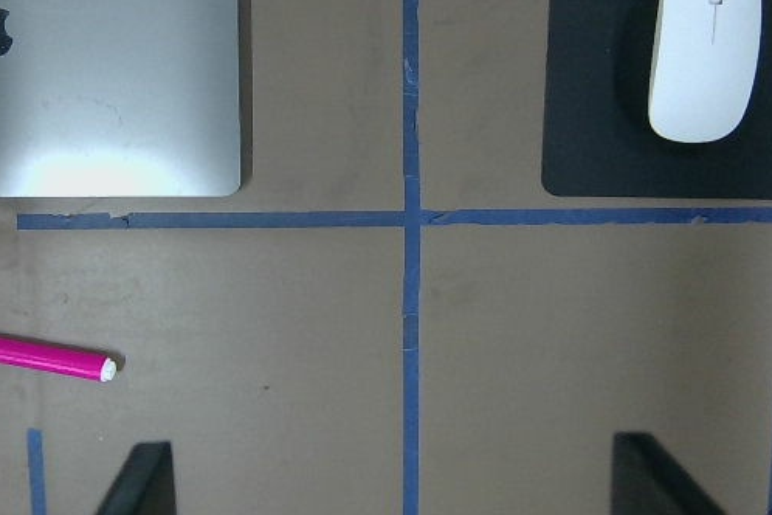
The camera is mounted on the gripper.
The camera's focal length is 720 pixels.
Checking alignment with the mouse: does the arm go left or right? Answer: right
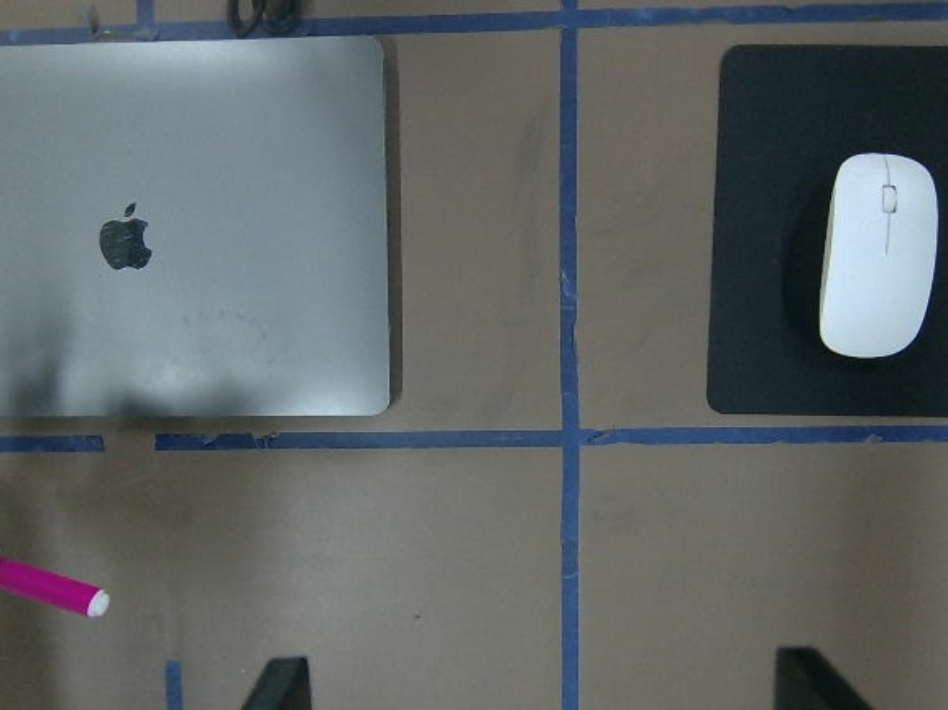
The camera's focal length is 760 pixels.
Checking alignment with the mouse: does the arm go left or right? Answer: right
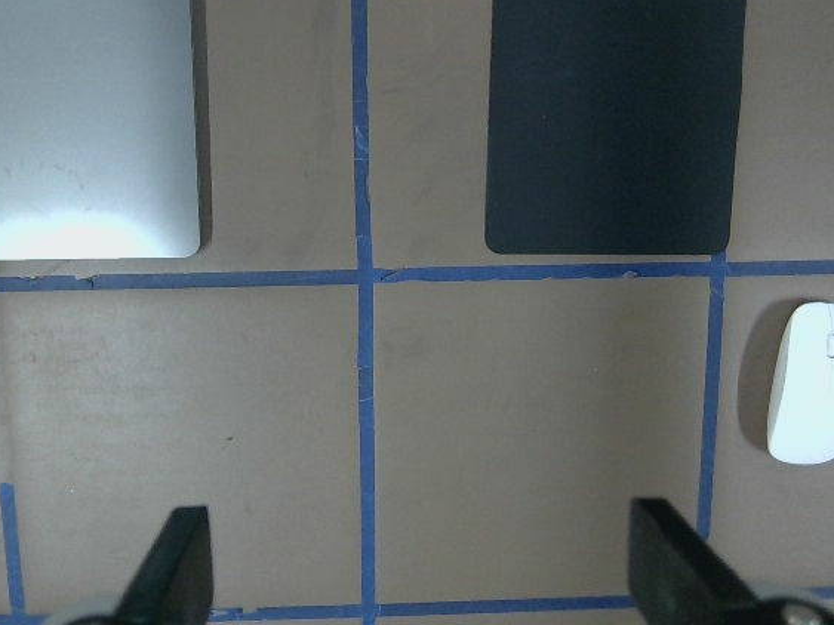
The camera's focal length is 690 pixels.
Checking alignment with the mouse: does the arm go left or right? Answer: right
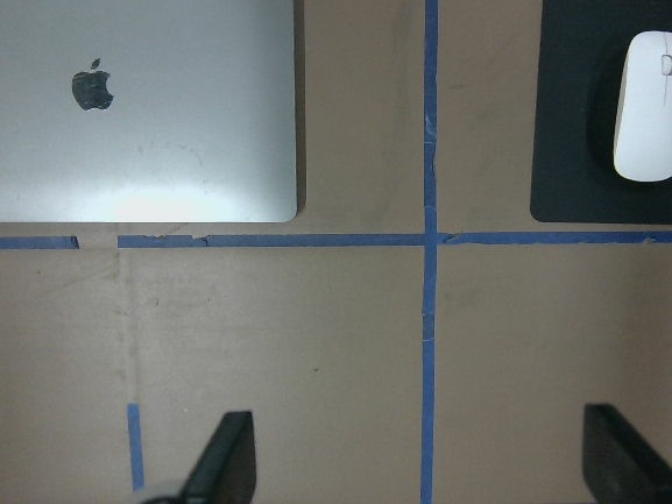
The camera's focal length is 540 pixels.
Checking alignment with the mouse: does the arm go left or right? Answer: right
